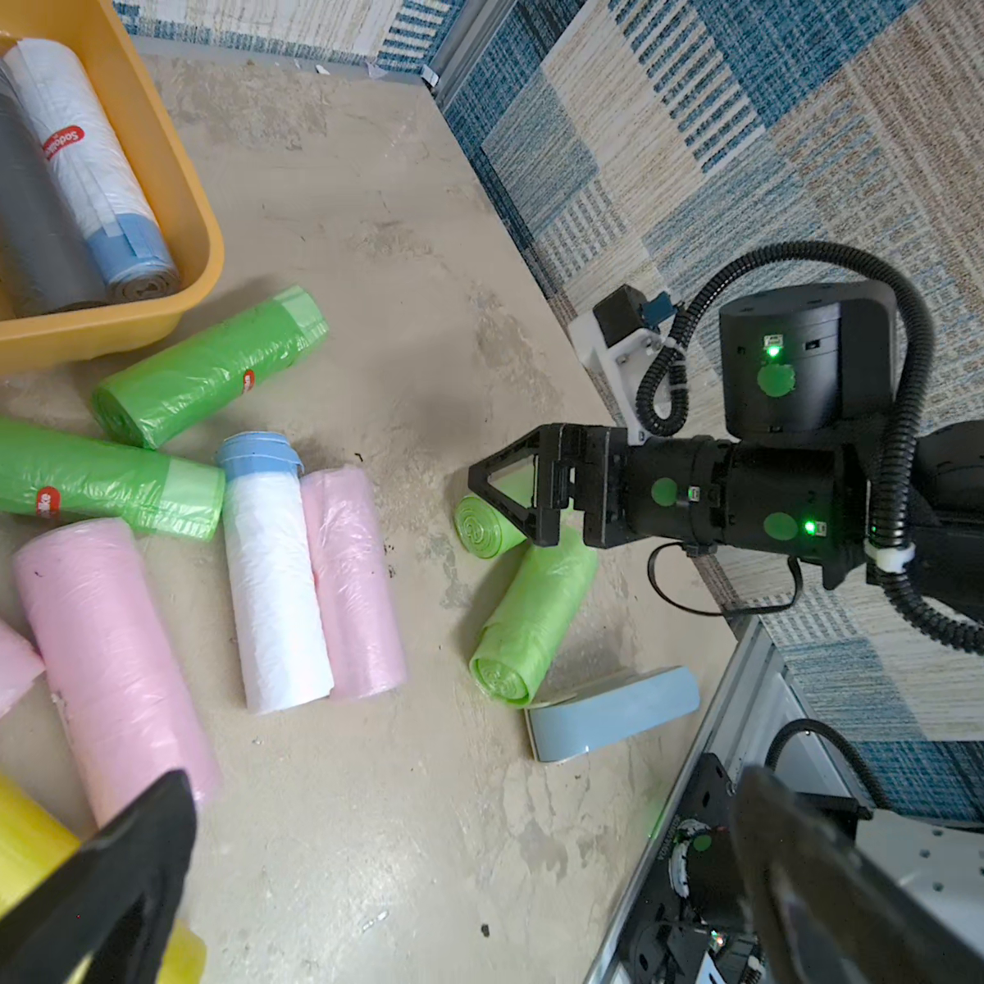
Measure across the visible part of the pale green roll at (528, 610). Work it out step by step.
True span ≈ 5.1 cm
Opposite edges: (504, 598), (567, 630)
Apparent span = √((567 - 504)² + (630 - 598)²) = 71 px
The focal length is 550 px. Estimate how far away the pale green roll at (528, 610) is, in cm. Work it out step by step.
Depth = focal length · true span / apparent span = 550 · 5.1 / 71 = 39.5 cm
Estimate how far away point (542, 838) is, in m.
0.39
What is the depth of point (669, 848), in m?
0.44
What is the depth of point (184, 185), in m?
0.31
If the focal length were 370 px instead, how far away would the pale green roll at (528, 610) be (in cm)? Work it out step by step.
Depth = focal length · true span / apparent span = 370 · 5.1 / 71 = 26.6 cm
